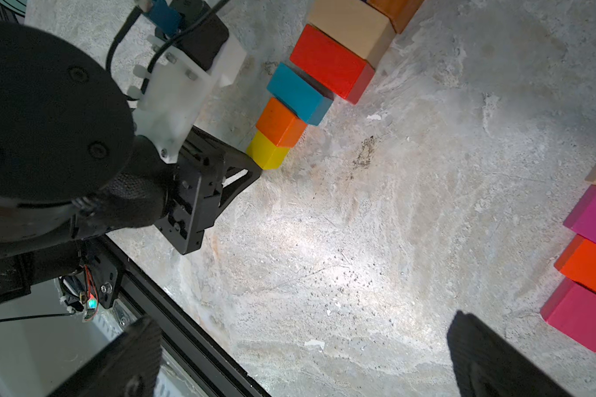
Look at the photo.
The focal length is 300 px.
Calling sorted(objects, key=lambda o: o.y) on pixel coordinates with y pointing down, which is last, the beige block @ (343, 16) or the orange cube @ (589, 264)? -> The orange cube.
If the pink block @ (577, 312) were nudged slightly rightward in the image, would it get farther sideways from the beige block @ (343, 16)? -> Yes.
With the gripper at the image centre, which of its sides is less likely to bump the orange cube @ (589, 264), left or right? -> Left.
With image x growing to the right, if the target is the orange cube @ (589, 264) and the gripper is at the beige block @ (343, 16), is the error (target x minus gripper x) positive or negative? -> Positive.
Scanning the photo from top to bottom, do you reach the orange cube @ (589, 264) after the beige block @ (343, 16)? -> Yes.
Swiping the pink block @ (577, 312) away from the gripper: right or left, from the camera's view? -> Right.
